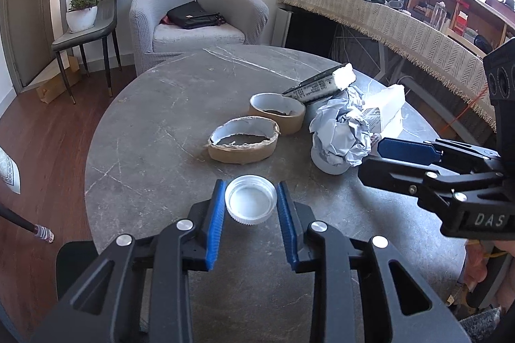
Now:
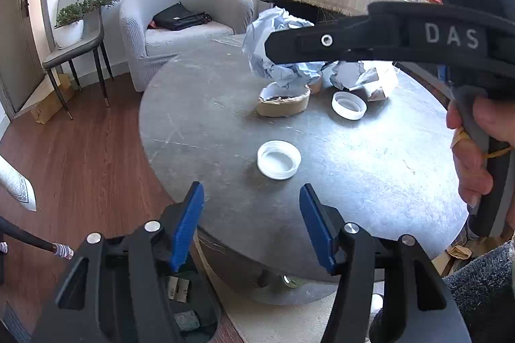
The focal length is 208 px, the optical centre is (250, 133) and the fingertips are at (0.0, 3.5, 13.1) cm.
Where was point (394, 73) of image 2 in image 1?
[400, 118]
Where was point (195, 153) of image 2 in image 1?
[126, 194]
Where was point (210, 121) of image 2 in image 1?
[153, 157]
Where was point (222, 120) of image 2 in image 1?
[166, 158]
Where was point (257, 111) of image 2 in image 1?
[208, 152]
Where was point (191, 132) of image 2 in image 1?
[130, 168]
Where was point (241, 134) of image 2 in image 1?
[179, 181]
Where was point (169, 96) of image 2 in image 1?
[127, 117]
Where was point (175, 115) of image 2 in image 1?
[123, 142]
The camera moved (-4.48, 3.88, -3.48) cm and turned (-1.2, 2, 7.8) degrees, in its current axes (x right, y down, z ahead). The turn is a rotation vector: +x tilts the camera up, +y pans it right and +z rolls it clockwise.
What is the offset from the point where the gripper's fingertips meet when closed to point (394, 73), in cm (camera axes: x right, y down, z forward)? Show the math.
In image 1: (400, 118)
Lens distortion: too large to triangulate
Depth by eye ≈ 23.3 cm
Right of the camera ≈ 20.3 cm
Down from the camera ≈ -8.6 cm
Offset = (right, down, depth) - fingertips = (20.3, -8.6, 23.3) - (0.0, 3.5, 13.1) = (20.3, -12.1, 10.2) cm
Between the fingers? no
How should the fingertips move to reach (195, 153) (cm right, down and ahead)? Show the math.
In image 1: (126, 194)
Lens distortion: too large to triangulate
Depth by eye ≈ 15.9 cm
Right of the camera = (x - centre x) · depth / focal length = (195 - 250) · 15.9 / 208 = -4.2 cm
Down from the camera = (y - centre y) · depth / focal length = (153 - 133) · 15.9 / 208 = 1.5 cm
Offset = (right, down, depth) - fingertips = (-4.2, 1.5, 15.9) - (0.0, 3.5, 13.1) = (-4.2, -2.0, 2.8) cm
Between the fingers? no
